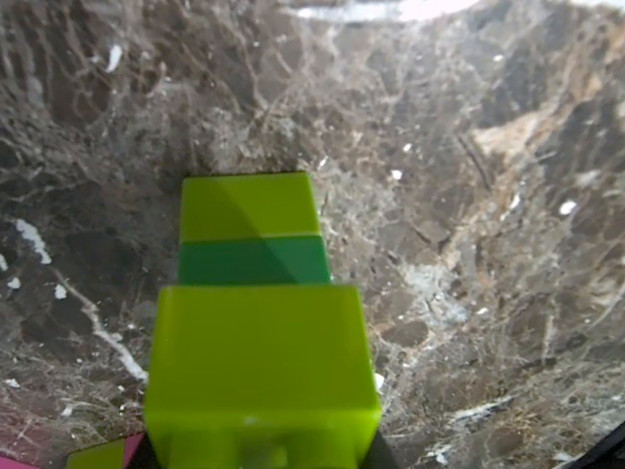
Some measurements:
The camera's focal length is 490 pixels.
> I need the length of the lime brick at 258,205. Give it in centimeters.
approximately 3.1 cm
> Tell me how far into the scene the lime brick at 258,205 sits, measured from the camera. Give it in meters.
approximately 0.112 m
